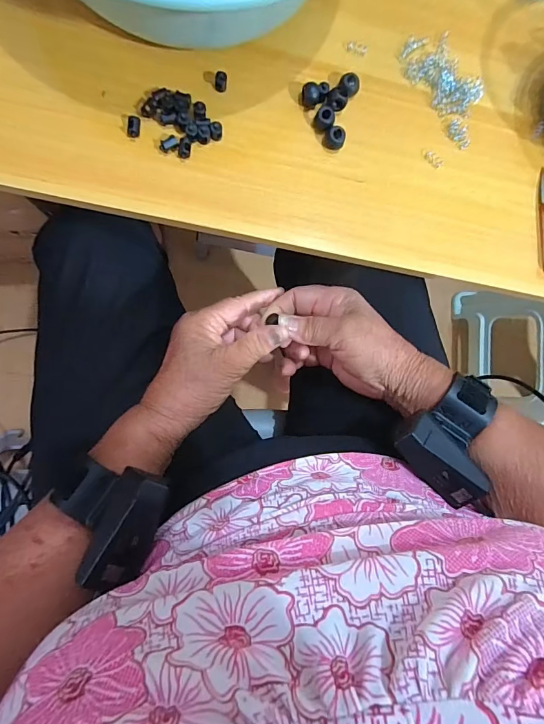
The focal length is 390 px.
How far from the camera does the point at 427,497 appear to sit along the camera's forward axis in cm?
26.1

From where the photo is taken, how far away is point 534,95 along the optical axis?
0.360m

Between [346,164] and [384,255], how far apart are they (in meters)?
0.086

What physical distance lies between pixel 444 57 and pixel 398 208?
0.142 m

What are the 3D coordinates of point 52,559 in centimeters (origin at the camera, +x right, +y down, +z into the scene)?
(-13.5, 12.1, 23.9)

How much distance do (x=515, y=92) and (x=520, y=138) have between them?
0.138 feet

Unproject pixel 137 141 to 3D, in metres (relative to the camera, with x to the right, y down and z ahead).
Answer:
(-0.110, -0.180, 0.316)

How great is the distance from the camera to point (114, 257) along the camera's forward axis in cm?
33.5

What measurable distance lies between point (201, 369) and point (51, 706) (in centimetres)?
19.5

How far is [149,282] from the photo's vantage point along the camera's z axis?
35.7 centimetres

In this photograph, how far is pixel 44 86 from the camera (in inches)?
12.19

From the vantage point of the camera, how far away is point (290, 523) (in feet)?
0.739

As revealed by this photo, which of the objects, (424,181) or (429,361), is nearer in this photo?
(429,361)

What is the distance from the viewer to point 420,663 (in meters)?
0.137

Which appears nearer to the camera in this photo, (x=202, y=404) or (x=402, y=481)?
(x=402, y=481)

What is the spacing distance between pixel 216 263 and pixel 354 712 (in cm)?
78.1

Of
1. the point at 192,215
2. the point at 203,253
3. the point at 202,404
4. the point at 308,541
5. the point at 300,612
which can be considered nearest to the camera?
the point at 300,612

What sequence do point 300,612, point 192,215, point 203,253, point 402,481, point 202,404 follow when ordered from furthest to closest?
point 203,253, point 192,215, point 202,404, point 402,481, point 300,612

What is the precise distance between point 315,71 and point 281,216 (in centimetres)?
13.1

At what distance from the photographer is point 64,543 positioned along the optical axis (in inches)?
9.60

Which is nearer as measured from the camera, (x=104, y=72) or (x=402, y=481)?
(x=402, y=481)

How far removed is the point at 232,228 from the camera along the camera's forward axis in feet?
1.079

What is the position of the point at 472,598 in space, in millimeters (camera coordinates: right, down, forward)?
(79, 93, 153)
